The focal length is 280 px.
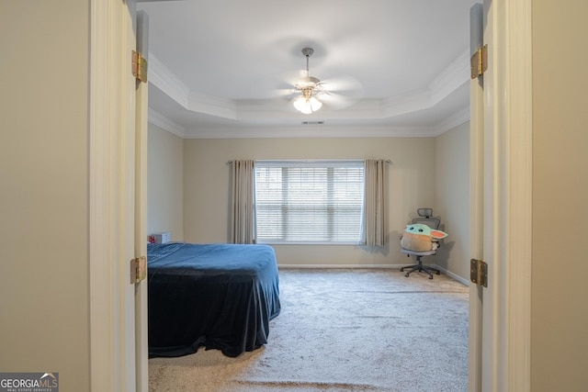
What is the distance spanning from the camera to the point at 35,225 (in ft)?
3.22

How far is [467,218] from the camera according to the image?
13.7 feet

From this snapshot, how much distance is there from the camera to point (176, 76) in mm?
3613

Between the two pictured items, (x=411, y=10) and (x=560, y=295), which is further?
(x=411, y=10)

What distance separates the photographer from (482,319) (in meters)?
1.02

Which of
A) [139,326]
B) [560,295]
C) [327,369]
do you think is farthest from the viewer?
[327,369]

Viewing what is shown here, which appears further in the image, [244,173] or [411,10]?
[244,173]

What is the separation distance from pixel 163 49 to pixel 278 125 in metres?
2.43

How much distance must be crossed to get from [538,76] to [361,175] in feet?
14.6

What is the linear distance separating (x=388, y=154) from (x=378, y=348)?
363 centimetres

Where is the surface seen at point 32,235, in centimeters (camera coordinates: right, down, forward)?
(-90, 14, 98)

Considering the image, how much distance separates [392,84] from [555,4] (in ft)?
10.3

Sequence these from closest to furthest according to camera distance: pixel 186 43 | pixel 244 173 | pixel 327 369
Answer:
pixel 327 369, pixel 186 43, pixel 244 173

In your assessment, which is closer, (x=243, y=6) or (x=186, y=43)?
(x=243, y=6)

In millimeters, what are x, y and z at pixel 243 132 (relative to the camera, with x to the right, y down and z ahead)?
(-938, -1187, 5312)

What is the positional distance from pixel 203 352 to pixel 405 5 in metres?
3.30

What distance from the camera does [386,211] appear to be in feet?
17.1

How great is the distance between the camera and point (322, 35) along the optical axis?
2703 millimetres

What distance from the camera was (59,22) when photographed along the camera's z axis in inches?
38.4

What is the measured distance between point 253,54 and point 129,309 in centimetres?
284

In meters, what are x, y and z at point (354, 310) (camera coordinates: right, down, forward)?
(0.71, 1.35, 3.33)

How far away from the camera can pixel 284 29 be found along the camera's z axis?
261cm

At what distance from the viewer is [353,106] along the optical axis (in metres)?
4.66
